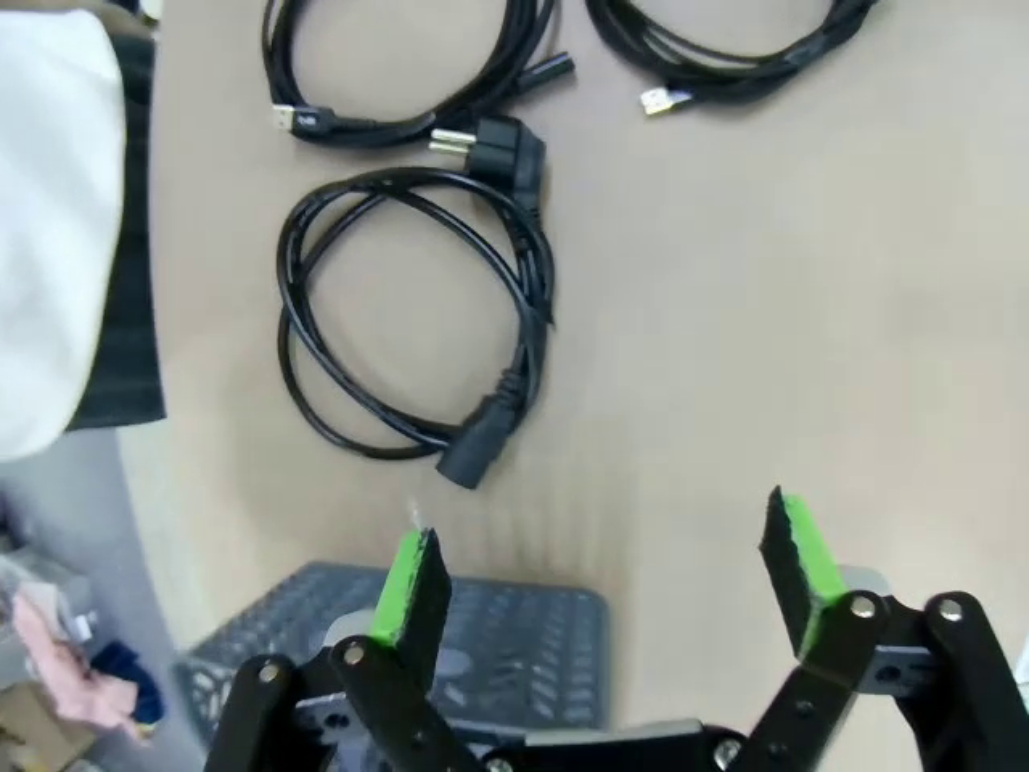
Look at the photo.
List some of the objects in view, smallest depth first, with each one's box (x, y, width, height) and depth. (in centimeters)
1. black power cable: [587, 0, 289, 114], 23.9 cm
2. black USB cable: [277, 117, 278, 372], 24.9 cm
3. gray plastic basket: [177, 563, 432, 178], 25.0 cm
4. black power cable: [262, 0, 312, 148], 25.8 cm
5. pink cloth: [13, 593, 125, 144], 158.0 cm
6. dark blue cloth: [90, 640, 74, 85], 171.2 cm

